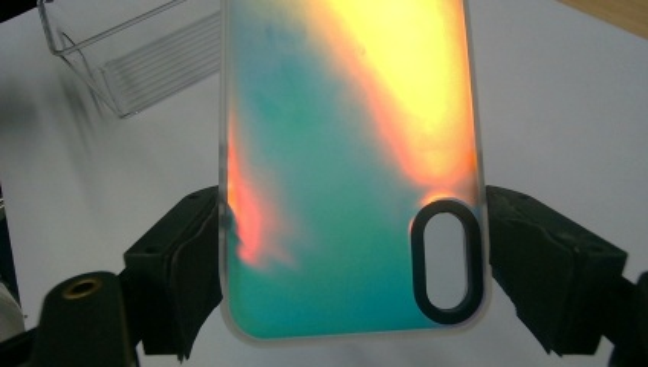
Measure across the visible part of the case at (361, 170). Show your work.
Real span ≈ 6.3 cm
Edges: (222, 170), (482, 170)
Apparent span = 482 - 222 = 260 px
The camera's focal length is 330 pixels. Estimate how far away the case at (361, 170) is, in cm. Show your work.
Distance = focal length × real span / apparent span = 330 × 6.3 / 260 = 8.0 cm
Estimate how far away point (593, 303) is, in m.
0.063
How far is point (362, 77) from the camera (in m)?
0.082
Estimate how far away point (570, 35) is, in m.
0.285
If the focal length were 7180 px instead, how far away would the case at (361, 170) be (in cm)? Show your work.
Distance = focal length × real span / apparent span = 7180 × 6.3 / 260 = 174.0 cm
